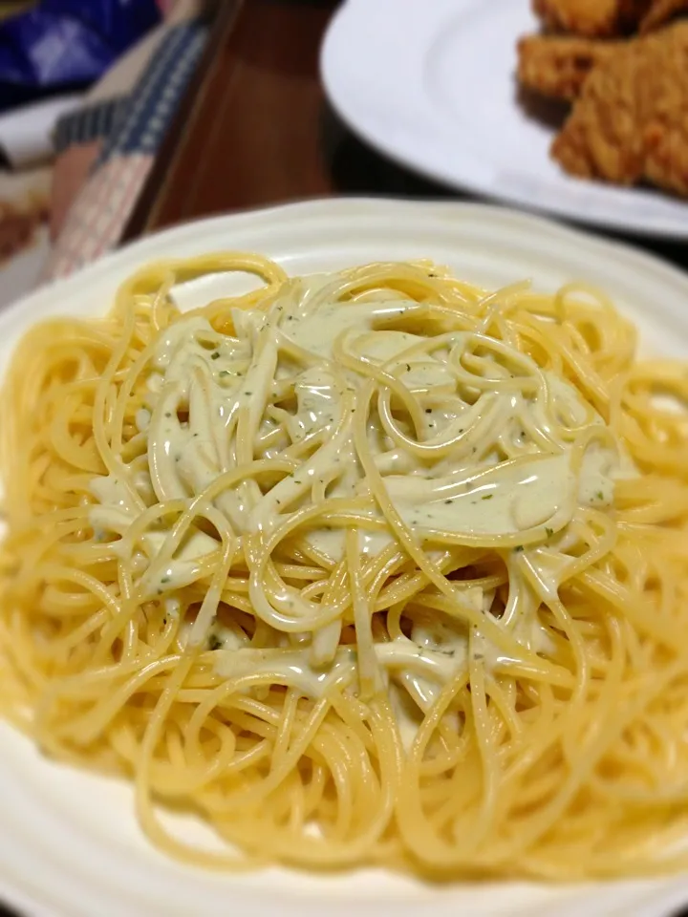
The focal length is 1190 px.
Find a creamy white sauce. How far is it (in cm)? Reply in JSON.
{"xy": [427, 467], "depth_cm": 30.0}
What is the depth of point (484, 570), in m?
0.298
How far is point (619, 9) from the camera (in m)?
0.443
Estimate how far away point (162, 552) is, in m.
0.287
